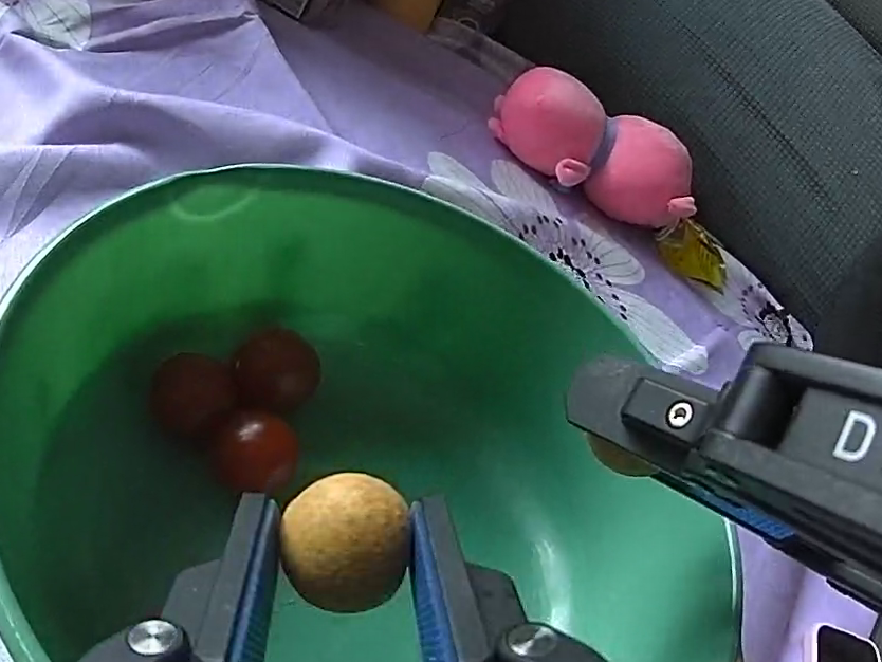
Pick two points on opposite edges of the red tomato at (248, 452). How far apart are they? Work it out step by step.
Real size ≈ 2.7 cm
Edges: (212, 452), (298, 452)
Apparent size = 298 − 212 = 86 px
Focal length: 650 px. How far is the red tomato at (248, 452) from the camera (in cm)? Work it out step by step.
Depth = focal length × real size ÷ apparent size = 650 × 2.7 ÷ 86 = 20.4 cm
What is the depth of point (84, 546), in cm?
16.5
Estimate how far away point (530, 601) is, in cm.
20.5
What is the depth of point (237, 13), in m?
0.388
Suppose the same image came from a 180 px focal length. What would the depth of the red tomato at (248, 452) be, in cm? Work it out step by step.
Depth = focal length × real size ÷ apparent size = 180 × 2.7 ÷ 86 = 5.7 cm
